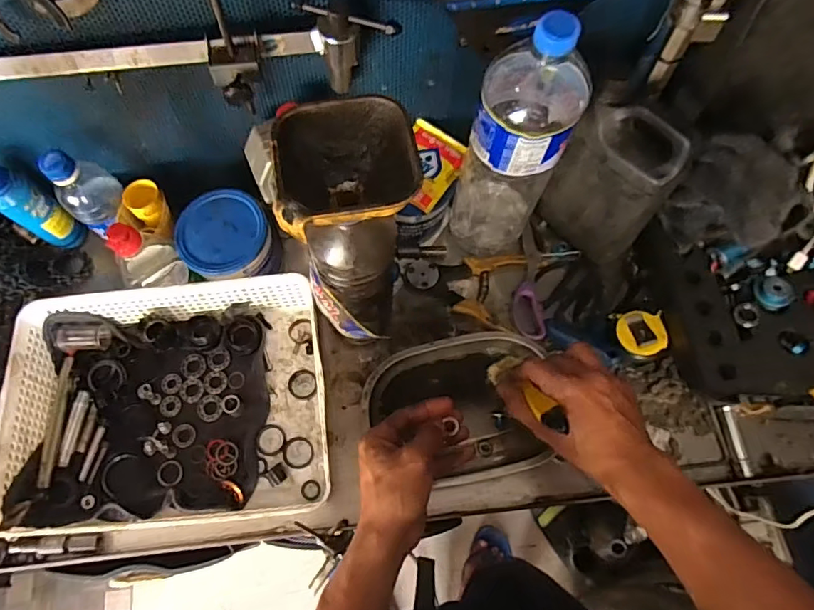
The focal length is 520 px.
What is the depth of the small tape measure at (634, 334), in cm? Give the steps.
Opposite edges: (615, 334), (668, 334)
True span ≈ 6.0 cm
Apparent span = 668 - 615 = 53 px
Distance = focal length * true span / apparent span = 520 * 6.0 / 53 = 58.9 cm
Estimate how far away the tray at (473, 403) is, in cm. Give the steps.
Opposite edges: (364, 390), (545, 453)
True span ≈ 21.4 cm
Apparent span = sqrt((545 - 364)^2 + (453 - 390)^2) = 192 px
Distance = focal length * true span / apparent span = 520 * 21.4 / 192 = 58.0 cm
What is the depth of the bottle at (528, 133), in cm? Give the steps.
Opposite edges: (575, 14), (457, 251)
True span ≈ 26.4 cm
Apparent span = sqrt((575 - 457)^2 + (251 - 14)^2) = 265 px
Distance = focal length * true span / apparent span = 520 * 26.4 / 265 = 51.8 cm
